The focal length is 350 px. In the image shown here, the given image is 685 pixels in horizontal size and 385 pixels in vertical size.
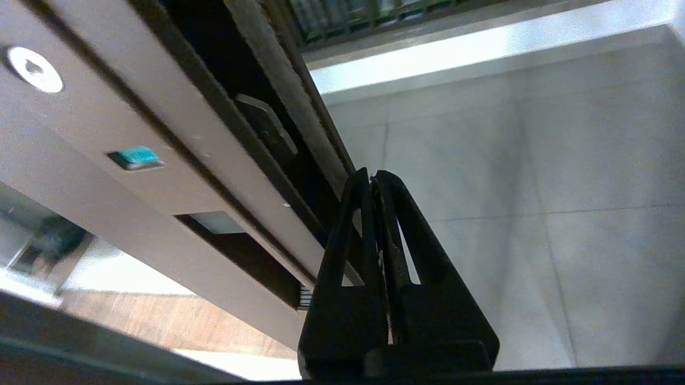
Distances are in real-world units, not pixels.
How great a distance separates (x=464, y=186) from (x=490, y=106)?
1.271ft

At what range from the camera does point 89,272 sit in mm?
1735

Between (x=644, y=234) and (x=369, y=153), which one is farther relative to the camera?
(x=369, y=153)

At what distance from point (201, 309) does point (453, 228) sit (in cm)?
103.5

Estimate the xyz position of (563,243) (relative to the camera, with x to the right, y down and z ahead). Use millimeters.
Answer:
(650, 140, 1014)

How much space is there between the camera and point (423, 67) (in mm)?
1594

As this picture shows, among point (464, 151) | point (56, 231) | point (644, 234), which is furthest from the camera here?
point (56, 231)

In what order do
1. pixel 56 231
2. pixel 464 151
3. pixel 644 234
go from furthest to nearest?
pixel 56 231
pixel 464 151
pixel 644 234

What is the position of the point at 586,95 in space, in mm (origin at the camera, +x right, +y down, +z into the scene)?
(882, -366, 1239)

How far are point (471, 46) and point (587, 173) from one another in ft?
2.384

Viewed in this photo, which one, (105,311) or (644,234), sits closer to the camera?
(644,234)

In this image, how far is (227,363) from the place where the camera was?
4.042ft

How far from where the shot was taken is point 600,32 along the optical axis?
1.350 m

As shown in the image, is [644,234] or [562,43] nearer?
[644,234]

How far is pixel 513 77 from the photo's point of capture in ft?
4.616

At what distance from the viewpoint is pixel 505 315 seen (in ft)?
3.201

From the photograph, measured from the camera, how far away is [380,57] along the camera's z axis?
157.8cm

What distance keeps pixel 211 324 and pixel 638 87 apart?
179.1 cm

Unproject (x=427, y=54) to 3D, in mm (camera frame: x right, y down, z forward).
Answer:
(376, -635, 1536)

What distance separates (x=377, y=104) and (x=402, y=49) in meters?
0.260

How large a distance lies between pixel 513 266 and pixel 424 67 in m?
0.993

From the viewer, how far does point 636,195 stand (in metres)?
1.009

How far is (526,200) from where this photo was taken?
1121 mm
